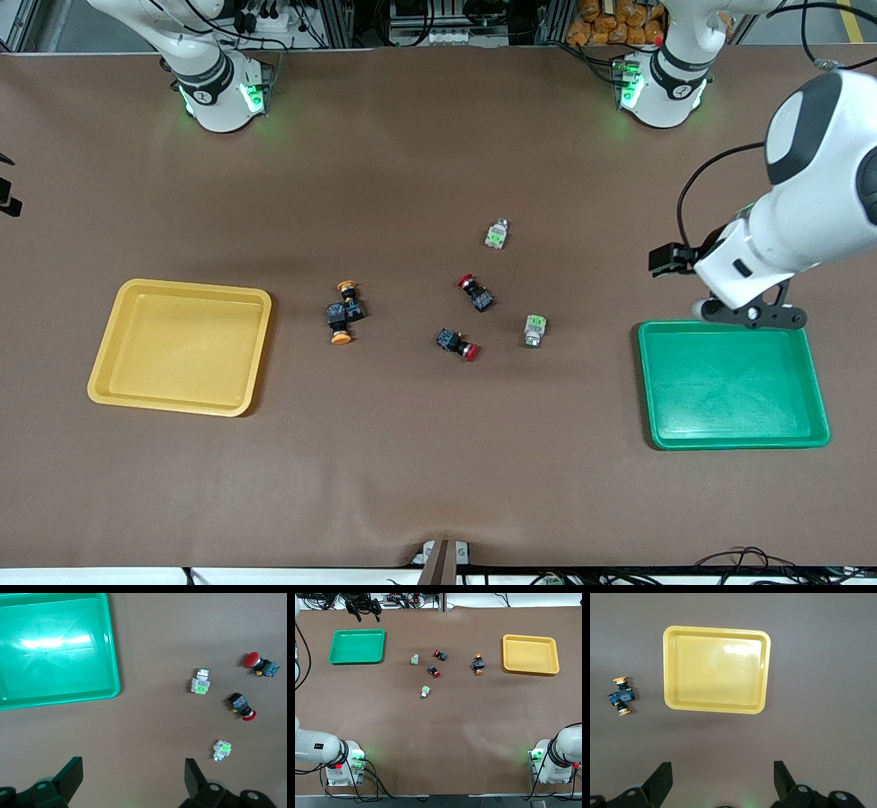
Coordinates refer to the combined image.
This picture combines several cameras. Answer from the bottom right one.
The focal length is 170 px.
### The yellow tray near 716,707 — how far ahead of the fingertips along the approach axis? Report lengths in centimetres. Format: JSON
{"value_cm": 41.6}

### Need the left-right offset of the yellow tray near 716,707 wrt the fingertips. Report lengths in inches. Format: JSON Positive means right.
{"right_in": -1.8}

